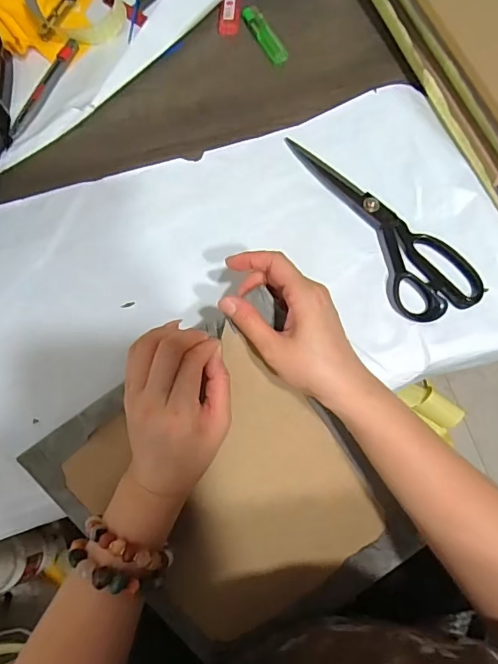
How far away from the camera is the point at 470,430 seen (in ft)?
3.654

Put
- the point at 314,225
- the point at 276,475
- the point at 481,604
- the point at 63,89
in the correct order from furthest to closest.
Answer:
1. the point at 63,89
2. the point at 314,225
3. the point at 276,475
4. the point at 481,604

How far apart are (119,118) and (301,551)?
49.5 cm

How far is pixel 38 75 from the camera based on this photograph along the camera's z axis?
1.765 feet

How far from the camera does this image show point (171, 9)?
519mm

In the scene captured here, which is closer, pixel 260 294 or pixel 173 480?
pixel 173 480

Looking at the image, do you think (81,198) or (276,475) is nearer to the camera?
(276,475)

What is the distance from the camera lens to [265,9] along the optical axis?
54.7 cm

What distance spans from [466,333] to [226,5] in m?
0.467

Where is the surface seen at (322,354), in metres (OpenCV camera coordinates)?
(0.055, 0.017, 0.348)

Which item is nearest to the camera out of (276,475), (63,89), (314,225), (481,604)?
(481,604)

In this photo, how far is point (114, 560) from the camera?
33.3cm

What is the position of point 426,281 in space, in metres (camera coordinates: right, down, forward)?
(0.169, -0.048, 0.443)

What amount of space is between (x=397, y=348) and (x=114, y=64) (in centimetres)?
43.8

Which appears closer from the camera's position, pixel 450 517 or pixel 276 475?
pixel 450 517

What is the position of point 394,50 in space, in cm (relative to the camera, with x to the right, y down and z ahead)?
(16.8, -32.3, 53.0)

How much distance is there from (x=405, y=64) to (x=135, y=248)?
14.55 inches

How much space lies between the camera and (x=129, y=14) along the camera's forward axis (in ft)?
1.828

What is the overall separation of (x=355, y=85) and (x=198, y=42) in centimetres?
19.0

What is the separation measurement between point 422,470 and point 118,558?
23.1 centimetres

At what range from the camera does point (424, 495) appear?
1.155 feet

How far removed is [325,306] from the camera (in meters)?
0.355

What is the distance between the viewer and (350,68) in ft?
1.732
